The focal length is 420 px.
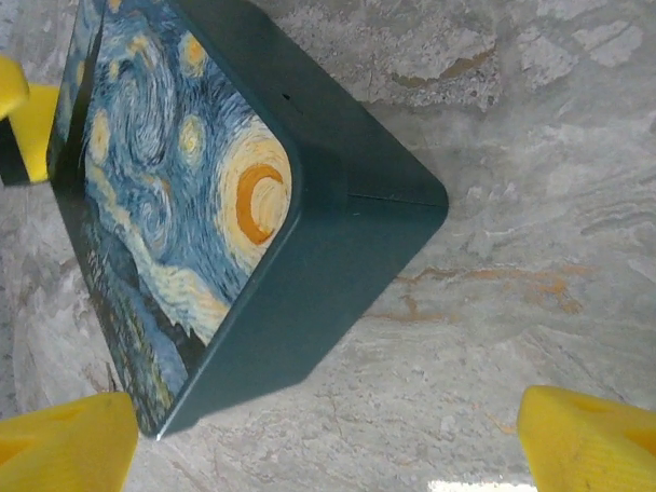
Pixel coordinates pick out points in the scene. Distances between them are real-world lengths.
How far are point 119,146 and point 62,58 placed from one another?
377mm

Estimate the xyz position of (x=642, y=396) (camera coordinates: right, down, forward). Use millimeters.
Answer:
(84, 40, 112)

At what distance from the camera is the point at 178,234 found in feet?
0.428

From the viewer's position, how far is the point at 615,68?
11.5cm

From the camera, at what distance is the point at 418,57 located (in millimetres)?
158

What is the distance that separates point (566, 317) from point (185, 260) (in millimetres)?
116

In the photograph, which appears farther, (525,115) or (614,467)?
(525,115)

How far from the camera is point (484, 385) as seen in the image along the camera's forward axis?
5.54 inches

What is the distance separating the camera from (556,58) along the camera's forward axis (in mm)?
125

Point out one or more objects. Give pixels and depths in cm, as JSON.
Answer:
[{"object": "box", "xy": [193, 175], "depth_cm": 12.2}]

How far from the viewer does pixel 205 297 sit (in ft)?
0.397

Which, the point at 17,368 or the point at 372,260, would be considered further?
the point at 17,368

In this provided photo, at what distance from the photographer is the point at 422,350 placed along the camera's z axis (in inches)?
6.18

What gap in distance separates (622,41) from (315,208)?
0.097 m

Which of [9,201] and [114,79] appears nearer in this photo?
[114,79]

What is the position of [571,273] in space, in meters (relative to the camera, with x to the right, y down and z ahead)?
(0.071, 0.008, 0.123)

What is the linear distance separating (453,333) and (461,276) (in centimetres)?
2.1

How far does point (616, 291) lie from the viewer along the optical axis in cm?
11.6
